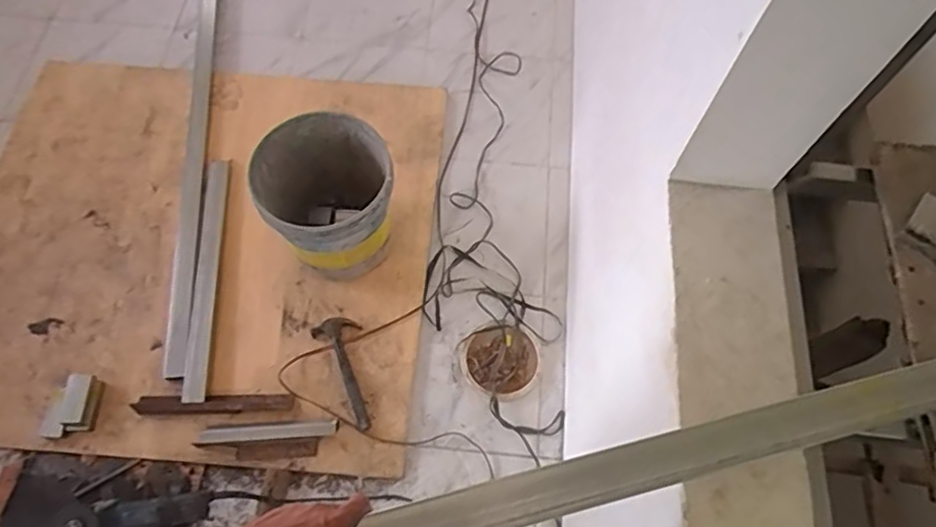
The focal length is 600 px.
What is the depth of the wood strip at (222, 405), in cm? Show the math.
Edge pixels: (129, 406), (294, 404)
True size ~ 38.3 cm
Apparent size = sqrt((294 - 129)**2 + (406 - 404)**2) = 165 px
Depth = focal length * true size / apparent size = 600 * 38.3 / 165 = 139.3 cm
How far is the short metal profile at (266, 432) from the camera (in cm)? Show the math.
Edge pixels: (198, 436), (339, 426)
True size ~ 32.0 cm
Apparent size = sqrt((339 - 198)**2 + (436 - 426)**2) = 141 px
Depth = focal length * true size / apparent size = 600 * 32.0 / 141 = 136.2 cm
